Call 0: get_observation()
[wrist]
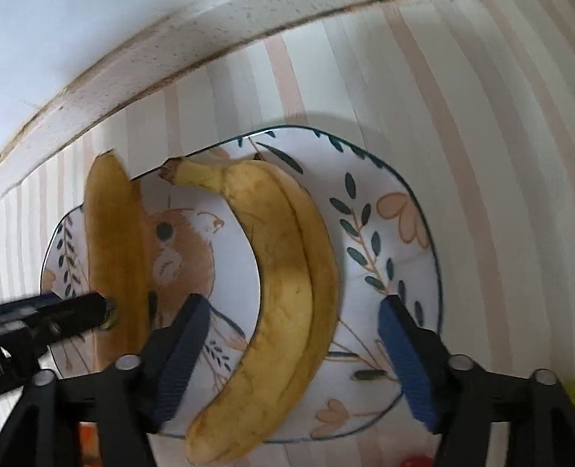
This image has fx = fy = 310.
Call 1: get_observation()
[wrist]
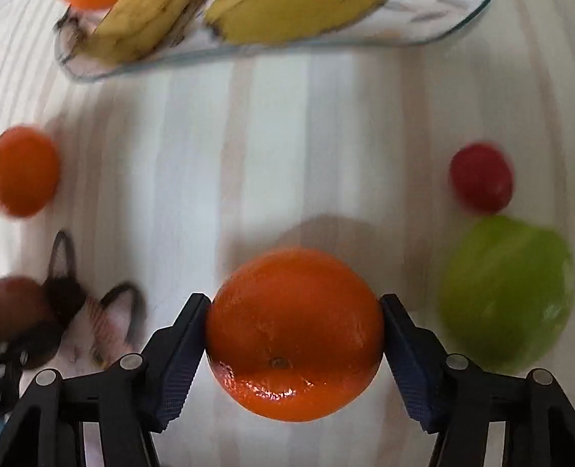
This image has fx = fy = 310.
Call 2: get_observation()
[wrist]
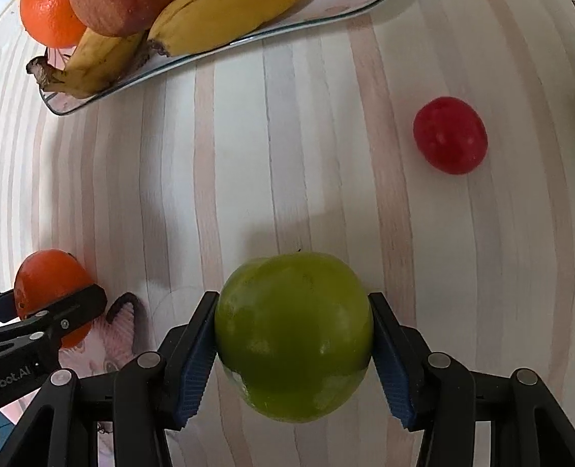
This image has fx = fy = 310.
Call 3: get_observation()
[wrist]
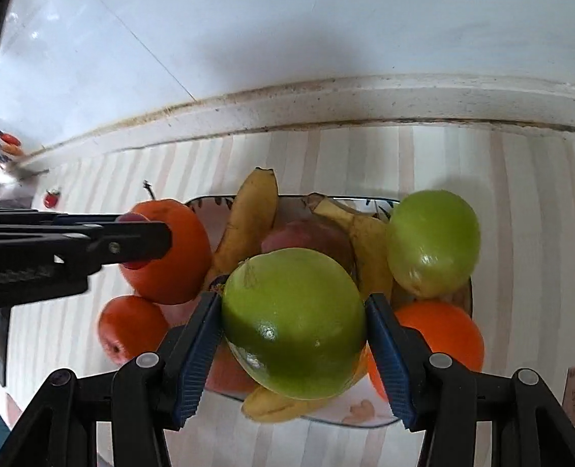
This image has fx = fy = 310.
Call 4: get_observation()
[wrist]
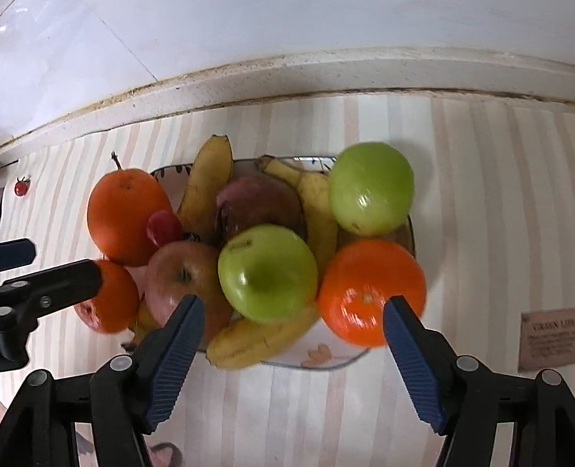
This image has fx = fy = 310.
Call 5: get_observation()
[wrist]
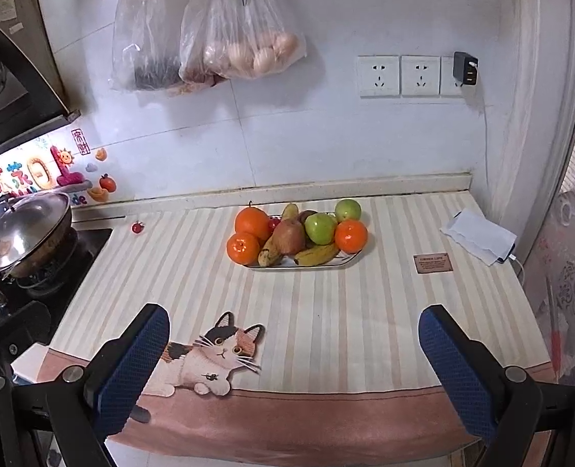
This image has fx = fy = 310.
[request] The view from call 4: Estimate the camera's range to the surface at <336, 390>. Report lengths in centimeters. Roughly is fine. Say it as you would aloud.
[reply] twenty-two centimetres
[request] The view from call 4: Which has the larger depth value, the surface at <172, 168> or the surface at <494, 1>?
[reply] the surface at <172, 168>
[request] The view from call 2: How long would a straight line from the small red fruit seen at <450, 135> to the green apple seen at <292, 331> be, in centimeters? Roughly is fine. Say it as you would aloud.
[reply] nine centimetres
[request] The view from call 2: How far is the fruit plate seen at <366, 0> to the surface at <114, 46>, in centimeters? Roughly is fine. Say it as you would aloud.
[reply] thirteen centimetres
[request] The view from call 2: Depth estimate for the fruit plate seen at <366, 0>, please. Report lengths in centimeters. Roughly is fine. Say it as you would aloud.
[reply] eleven centimetres
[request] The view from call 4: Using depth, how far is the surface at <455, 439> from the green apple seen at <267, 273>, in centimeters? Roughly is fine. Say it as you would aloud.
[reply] twelve centimetres
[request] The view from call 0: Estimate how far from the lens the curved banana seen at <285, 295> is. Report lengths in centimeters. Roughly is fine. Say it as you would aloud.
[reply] thirteen centimetres
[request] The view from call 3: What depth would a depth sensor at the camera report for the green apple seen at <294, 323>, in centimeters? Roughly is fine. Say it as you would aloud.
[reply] nine centimetres
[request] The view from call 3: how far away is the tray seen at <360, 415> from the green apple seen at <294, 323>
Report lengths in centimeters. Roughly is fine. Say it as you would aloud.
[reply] thirteen centimetres
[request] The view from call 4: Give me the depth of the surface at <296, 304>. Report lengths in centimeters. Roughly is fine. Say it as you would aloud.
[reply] seventeen centimetres
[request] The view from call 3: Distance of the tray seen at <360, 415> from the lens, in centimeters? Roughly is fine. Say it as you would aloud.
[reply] eighteen centimetres
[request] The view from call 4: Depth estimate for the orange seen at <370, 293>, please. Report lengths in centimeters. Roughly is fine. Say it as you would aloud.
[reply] sixteen centimetres
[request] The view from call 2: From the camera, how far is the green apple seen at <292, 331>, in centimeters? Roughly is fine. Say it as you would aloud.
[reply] eight centimetres
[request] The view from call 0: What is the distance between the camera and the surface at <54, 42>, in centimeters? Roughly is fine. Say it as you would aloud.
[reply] fourteen centimetres
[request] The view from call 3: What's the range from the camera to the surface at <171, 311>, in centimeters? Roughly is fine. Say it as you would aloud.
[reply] twenty-four centimetres
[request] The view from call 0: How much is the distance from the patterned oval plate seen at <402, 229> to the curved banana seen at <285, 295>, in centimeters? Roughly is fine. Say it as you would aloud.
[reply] six centimetres
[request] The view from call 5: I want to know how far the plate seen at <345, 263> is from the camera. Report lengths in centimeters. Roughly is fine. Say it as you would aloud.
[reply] fifty-eight centimetres
